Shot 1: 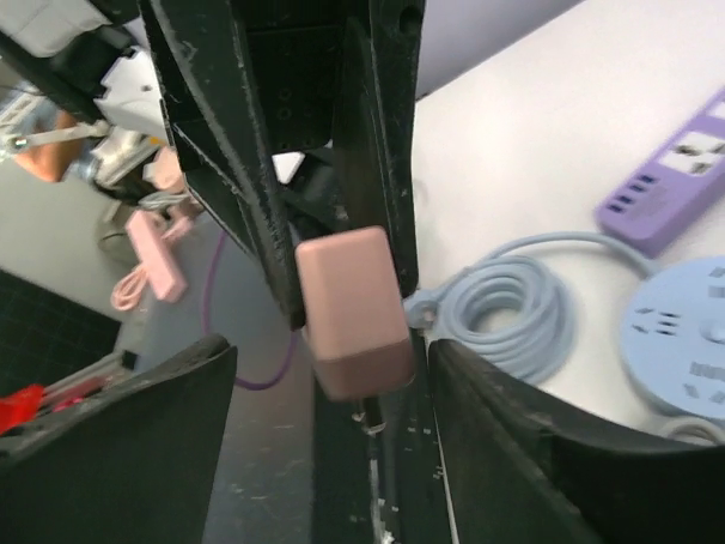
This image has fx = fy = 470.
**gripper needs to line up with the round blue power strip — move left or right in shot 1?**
right

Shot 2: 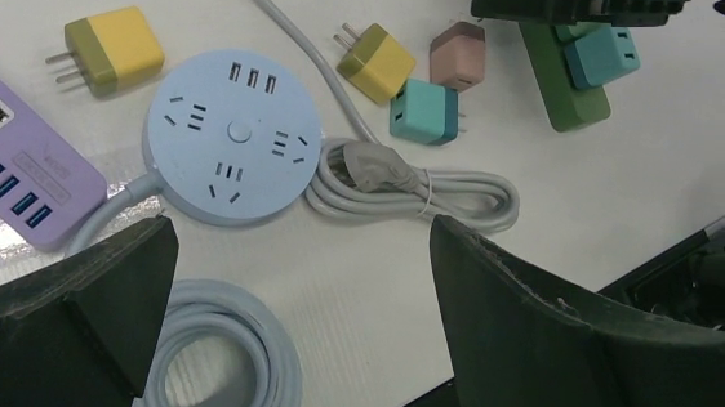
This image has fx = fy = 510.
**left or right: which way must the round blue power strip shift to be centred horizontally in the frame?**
right

